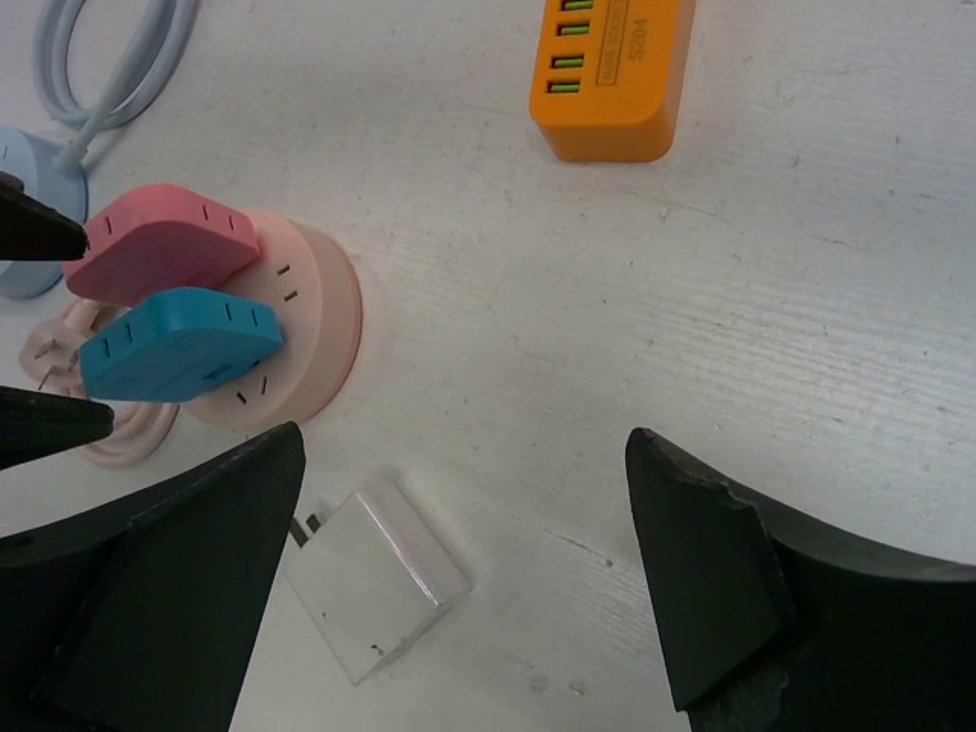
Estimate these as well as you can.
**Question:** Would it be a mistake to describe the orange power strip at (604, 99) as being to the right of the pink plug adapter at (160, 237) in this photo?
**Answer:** no

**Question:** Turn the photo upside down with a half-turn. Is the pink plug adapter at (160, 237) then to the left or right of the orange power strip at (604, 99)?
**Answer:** right

